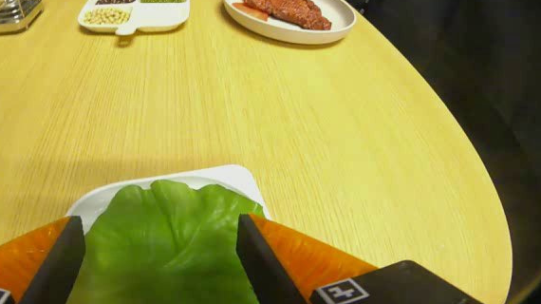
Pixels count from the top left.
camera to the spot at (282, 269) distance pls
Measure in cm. Somewhere near 11.2 cm.
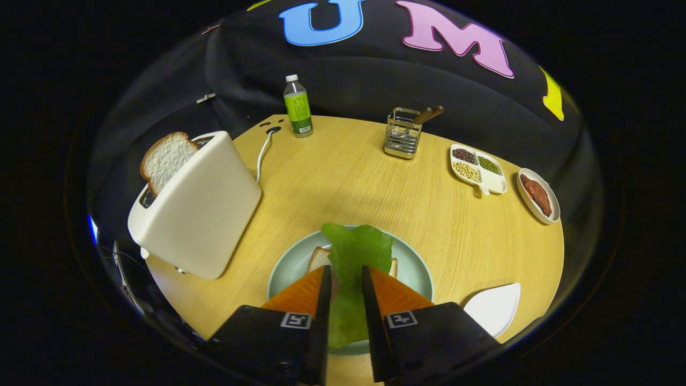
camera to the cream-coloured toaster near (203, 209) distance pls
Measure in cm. Somewhere near 16.5 cm.
